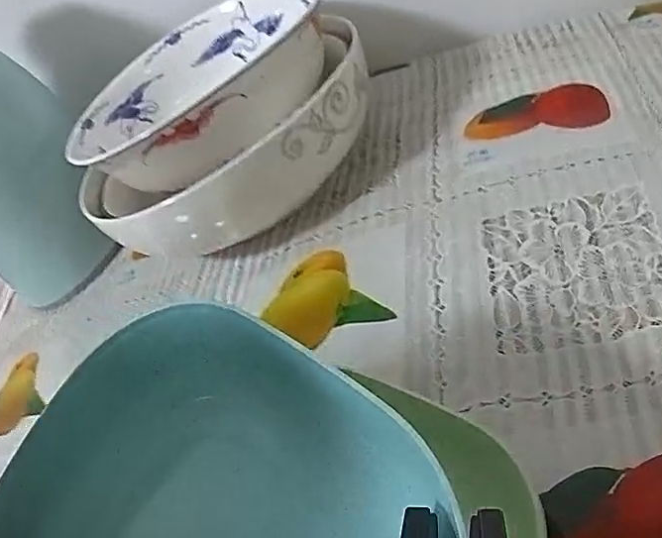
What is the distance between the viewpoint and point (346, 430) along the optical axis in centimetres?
14.8

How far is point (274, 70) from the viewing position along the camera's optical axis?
299 millimetres

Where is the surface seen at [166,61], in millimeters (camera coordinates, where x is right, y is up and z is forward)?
(-123, 152, 417)

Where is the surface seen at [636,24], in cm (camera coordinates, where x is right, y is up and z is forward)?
(19.4, 17.5, 35.3)

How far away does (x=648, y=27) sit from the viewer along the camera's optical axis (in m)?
0.35

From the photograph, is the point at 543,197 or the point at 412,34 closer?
the point at 543,197

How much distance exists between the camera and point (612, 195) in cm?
25.7

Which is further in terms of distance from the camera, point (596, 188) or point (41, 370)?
point (41, 370)

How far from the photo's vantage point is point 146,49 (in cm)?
45.3

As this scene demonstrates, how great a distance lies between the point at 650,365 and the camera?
19.8cm

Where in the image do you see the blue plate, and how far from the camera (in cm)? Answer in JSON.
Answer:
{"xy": [212, 482], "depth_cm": 16.9}

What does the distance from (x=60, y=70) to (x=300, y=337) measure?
348 mm

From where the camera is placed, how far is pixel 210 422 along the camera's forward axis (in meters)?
0.18

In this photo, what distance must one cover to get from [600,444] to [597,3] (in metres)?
0.34

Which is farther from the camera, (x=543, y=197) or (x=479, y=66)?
(x=479, y=66)

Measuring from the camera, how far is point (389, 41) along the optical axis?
438 mm

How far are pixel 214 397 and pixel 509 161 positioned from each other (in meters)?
0.20
